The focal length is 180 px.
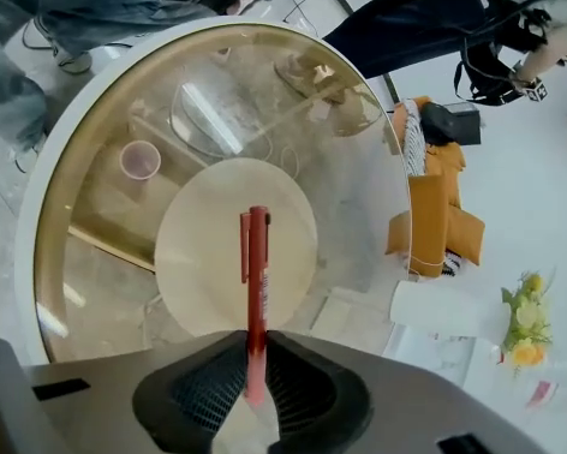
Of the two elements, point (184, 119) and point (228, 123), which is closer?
point (184, 119)

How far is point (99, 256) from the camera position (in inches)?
12.14

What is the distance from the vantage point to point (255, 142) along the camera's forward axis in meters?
0.638

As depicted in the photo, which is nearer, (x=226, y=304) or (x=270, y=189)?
(x=226, y=304)

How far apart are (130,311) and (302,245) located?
0.523 meters

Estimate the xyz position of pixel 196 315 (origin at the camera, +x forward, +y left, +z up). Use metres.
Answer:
(0.308, 0.169, -0.174)

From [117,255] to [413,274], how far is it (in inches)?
56.45

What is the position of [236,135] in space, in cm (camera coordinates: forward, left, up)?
(58.3, 15.5, 31.9)

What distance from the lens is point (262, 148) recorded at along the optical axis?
2.169ft

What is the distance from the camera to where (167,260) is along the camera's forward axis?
272 mm

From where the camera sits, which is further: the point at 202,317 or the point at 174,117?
the point at 174,117

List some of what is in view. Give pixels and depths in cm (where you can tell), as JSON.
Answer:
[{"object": "pen", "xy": [256, 290], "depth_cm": 10.9}, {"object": "table", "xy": [33, 240]}]

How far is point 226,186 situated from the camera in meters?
0.359

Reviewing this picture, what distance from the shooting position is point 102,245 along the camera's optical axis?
0.224 meters

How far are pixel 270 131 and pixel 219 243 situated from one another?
537 mm

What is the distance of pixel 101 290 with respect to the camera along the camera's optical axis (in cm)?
30.6

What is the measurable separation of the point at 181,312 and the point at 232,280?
12.6cm

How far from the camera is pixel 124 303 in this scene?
0.344 meters
